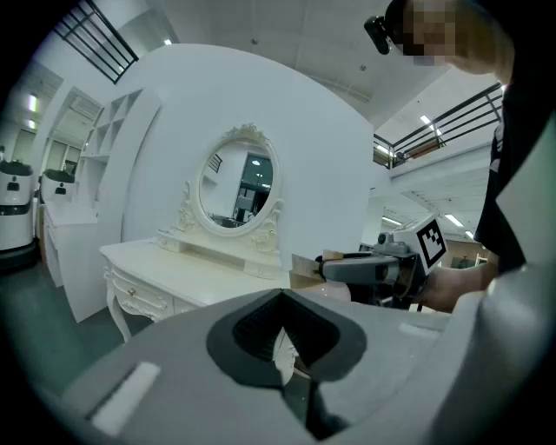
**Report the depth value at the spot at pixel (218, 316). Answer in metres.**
0.056

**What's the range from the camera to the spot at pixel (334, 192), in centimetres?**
79.1

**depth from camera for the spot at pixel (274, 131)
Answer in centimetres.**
73.4

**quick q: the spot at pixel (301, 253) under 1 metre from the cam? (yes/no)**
yes

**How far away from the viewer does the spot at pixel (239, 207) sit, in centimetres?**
77.8

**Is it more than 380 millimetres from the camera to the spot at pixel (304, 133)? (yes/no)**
yes

